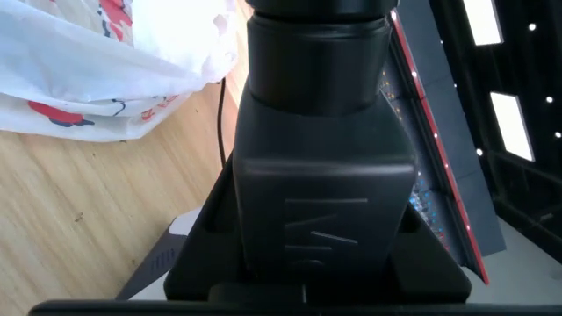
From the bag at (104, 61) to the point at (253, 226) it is 13.9 centimetres.
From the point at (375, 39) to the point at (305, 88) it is 1.8 centimetres.
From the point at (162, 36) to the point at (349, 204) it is 27.1 centimetres.
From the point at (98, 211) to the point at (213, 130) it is 20.7 centimetres.
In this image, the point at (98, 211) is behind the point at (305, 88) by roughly 8.8 centimetres.
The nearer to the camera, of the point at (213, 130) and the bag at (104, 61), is the bag at (104, 61).
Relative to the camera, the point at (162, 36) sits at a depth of 26.7 centimetres.
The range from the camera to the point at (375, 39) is 6.1 centimetres.
